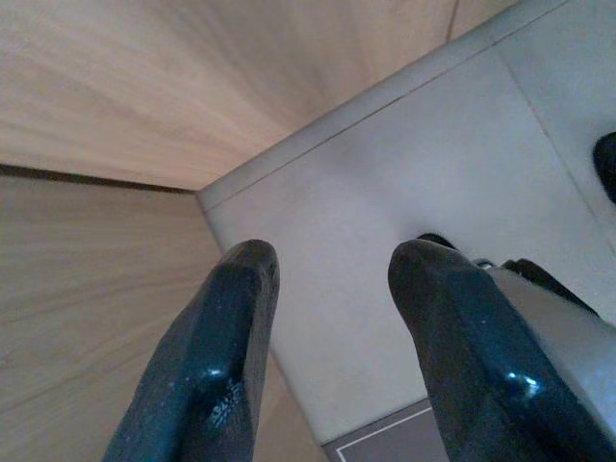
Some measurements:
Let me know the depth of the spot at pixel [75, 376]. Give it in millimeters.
That's 303 mm.
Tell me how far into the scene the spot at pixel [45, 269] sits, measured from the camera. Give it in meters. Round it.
The spot at pixel [45, 269] sits about 0.32 m away.
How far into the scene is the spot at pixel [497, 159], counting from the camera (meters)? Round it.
It's about 0.59 m away.
